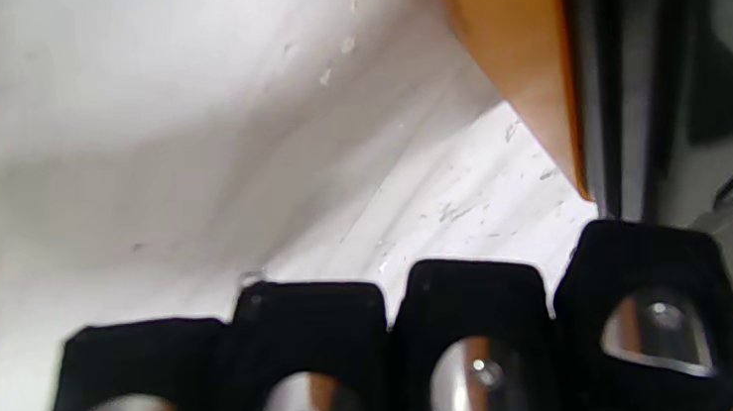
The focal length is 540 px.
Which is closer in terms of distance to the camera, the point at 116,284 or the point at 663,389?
the point at 663,389

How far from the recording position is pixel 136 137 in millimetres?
135

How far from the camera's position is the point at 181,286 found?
17.9cm

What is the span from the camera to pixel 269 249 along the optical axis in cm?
18.4

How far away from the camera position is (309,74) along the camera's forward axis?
141 mm

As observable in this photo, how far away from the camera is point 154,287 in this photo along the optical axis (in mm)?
174

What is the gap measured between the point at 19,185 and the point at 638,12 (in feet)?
0.430

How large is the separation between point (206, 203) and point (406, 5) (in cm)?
7.6

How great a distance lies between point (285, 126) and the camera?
15.0 cm

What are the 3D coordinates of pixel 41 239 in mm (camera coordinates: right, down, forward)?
(-80, 9, 144)

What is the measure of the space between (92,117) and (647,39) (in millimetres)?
112

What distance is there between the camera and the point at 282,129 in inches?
5.91

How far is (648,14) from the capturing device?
66 mm

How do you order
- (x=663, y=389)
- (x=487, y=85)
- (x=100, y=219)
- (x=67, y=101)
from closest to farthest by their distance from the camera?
(x=663, y=389) < (x=67, y=101) < (x=100, y=219) < (x=487, y=85)

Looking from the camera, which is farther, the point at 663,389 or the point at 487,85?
the point at 487,85

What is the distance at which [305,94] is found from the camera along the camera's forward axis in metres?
0.145

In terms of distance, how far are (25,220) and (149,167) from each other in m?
0.031

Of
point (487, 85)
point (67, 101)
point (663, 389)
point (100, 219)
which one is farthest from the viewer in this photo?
point (487, 85)

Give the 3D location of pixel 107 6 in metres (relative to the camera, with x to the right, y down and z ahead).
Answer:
(-0.049, -0.038, 0.112)

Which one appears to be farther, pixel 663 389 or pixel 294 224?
pixel 294 224

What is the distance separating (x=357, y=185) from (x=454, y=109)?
0.040 m

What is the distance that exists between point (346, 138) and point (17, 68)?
78mm

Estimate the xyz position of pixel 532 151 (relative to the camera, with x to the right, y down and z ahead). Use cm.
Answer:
(6.5, -2.1, 20.7)
